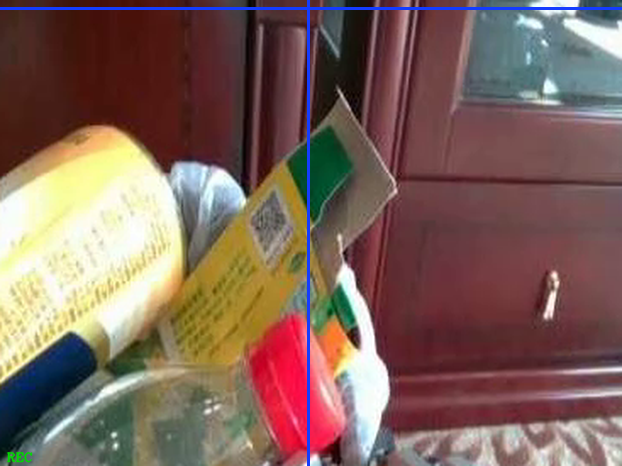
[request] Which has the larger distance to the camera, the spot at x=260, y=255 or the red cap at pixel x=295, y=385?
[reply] the spot at x=260, y=255
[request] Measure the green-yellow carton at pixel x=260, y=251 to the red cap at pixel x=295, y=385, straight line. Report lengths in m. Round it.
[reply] approx. 0.07 m
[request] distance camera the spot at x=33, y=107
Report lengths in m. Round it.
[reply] approx. 0.42 m
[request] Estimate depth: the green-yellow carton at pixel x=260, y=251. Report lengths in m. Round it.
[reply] approx. 0.22 m
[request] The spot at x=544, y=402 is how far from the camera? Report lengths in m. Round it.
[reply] approx. 0.80 m
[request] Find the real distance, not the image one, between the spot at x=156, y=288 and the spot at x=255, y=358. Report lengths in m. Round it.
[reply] approx. 0.07 m
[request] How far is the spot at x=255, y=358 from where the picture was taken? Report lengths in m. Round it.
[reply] approx. 0.17 m
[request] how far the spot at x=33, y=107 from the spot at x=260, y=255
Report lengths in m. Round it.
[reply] approx. 0.29 m
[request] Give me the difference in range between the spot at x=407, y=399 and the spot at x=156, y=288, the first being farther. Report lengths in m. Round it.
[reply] approx. 0.54 m
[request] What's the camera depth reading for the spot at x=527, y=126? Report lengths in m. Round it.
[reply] approx. 0.66 m
